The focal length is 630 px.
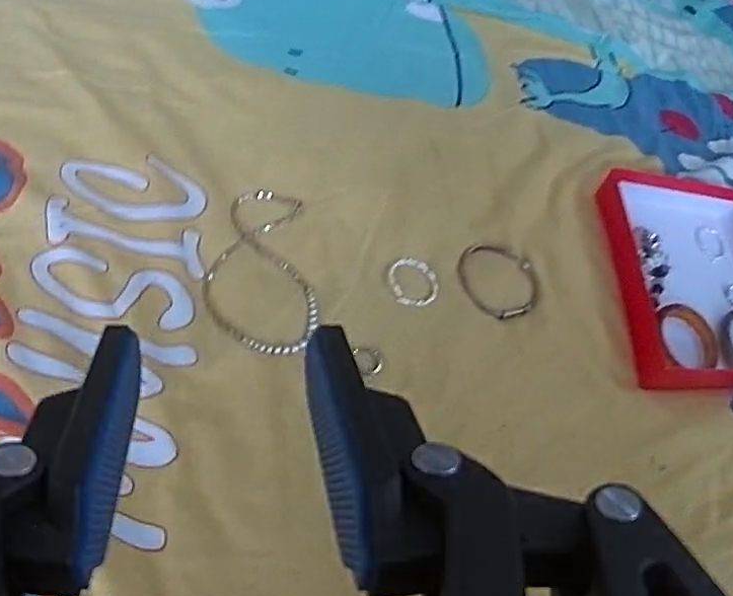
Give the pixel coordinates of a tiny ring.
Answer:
[369,362]

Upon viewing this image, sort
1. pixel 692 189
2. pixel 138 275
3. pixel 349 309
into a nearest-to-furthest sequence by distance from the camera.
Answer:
pixel 138 275, pixel 349 309, pixel 692 189

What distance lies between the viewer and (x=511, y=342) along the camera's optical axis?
1.498 ft

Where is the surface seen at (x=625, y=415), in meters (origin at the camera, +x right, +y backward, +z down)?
(0.199, -0.443, 0.094)

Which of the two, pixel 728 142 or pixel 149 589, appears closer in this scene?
pixel 149 589

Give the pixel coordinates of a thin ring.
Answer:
[413,284]

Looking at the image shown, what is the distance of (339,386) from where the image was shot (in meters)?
0.103

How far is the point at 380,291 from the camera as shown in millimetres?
450

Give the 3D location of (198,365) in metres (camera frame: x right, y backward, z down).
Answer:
(-0.103, -0.377, 0.044)

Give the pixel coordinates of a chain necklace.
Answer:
[263,274]

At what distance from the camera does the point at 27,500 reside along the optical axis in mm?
72

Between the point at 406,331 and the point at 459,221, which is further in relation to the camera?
the point at 459,221

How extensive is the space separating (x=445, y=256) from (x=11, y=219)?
0.326 m

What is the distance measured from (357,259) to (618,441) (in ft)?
0.794

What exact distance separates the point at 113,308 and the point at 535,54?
0.565 m

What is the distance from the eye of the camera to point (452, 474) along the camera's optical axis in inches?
3.35

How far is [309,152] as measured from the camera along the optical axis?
504 millimetres

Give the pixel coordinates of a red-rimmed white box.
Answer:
(698, 282)

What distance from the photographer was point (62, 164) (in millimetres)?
425

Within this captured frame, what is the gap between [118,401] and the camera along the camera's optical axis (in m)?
0.096

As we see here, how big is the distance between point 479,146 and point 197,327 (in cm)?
31.5

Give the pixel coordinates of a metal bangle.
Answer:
(499, 281)
